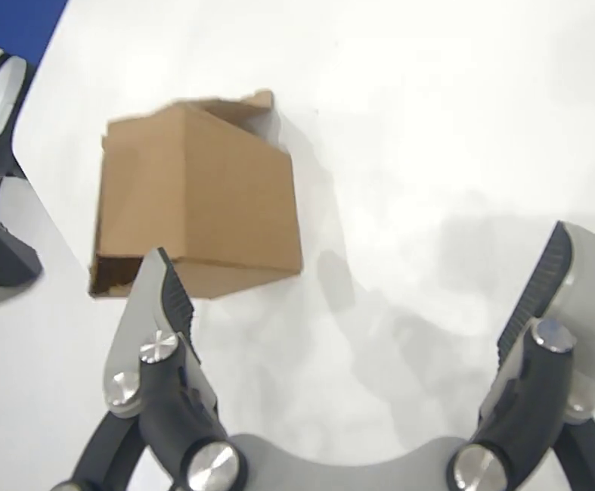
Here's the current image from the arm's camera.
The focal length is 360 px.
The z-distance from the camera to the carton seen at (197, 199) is 6.8 in.
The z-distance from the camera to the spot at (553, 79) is 6.0 in.
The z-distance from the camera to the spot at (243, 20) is 11.6 in.
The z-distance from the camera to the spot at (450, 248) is 6.7 in.
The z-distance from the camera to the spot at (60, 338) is 80.3 in.
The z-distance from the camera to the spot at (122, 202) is 7.1 in.
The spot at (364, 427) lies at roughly 7.3 in from the camera.
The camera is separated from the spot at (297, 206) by 9.1 in.
